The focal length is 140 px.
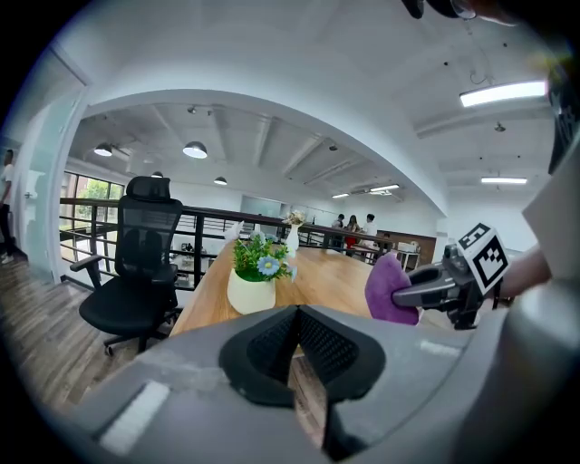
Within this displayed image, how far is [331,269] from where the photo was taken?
71.7cm

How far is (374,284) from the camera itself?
0.720 feet

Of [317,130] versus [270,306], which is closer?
[270,306]

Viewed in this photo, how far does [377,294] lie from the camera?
21.1 cm

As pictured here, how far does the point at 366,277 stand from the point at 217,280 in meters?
0.69

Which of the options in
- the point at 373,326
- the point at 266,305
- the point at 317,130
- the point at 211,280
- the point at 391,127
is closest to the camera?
the point at 373,326

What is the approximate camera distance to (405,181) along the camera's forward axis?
2.08m

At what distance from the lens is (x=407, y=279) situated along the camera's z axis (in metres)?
0.18

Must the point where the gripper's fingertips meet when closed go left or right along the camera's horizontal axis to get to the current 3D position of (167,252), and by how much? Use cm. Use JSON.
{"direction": "left", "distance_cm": 83.8}

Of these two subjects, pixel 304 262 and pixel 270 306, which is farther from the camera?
pixel 304 262

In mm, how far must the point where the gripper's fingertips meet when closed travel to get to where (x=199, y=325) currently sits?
238

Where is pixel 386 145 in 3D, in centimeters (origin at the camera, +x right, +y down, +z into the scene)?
(145.9, -139.9, 166.5)

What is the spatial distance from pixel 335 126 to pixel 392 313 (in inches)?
72.00

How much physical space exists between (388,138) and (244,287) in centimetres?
276.6

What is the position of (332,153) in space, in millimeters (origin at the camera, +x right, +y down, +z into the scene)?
(1258, -2618, 3934)

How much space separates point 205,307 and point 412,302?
39.6 cm

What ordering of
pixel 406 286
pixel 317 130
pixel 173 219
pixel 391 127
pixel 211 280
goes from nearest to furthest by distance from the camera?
pixel 406 286 → pixel 211 280 → pixel 173 219 → pixel 317 130 → pixel 391 127

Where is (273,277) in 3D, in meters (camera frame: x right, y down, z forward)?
(-0.044, 0.096, 0.295)

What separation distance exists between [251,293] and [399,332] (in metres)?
0.27

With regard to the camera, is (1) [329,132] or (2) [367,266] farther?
(1) [329,132]

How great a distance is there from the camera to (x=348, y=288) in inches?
19.49

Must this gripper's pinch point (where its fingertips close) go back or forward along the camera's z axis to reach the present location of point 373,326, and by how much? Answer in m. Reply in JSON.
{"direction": "back", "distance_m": 0.047}

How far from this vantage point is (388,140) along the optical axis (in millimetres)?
1689

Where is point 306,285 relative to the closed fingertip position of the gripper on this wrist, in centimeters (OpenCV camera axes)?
(4.3, 13.2, 37.4)

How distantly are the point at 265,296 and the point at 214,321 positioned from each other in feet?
0.39

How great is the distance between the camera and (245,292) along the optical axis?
0.879 ft

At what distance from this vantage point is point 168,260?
70.9 cm
